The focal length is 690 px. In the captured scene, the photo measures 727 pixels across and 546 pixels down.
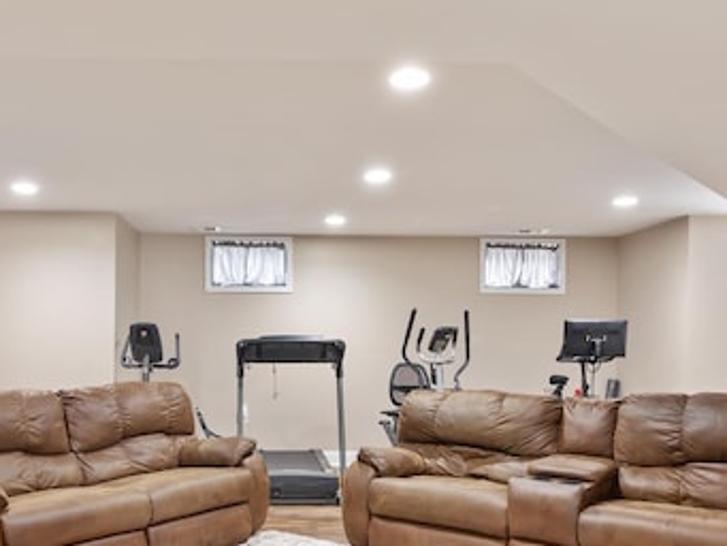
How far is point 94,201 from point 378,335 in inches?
132

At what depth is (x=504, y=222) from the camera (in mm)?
7089

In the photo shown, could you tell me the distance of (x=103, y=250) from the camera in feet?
20.3

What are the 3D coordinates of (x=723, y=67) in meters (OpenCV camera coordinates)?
(1.33, -0.75, 2.87)

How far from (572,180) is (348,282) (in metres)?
2.97

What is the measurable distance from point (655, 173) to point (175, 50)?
145 inches

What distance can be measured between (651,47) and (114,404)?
3500mm

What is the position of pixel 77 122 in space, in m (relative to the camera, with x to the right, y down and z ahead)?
(-1.61, -0.84, 3.82)

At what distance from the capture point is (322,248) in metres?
7.70

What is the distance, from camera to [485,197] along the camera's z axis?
5.94 metres

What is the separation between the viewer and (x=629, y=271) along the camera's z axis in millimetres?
7801

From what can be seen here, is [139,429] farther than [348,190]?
No

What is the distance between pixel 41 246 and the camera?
6.12 m

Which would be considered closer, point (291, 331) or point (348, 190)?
point (348, 190)

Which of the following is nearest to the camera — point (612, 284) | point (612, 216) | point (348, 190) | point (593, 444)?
point (593, 444)

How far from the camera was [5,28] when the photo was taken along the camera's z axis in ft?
8.05

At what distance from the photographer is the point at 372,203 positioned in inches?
240

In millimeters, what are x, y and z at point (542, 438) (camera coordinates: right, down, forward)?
(1061, 1007, 4255)

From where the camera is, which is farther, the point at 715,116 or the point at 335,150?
the point at 335,150

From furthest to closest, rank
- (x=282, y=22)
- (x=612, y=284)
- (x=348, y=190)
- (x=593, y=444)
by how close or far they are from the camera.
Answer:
(x=612, y=284) → (x=348, y=190) → (x=593, y=444) → (x=282, y=22)

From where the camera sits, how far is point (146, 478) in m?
3.96

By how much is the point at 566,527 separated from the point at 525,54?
86.8 inches

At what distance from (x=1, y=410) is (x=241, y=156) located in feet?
7.13
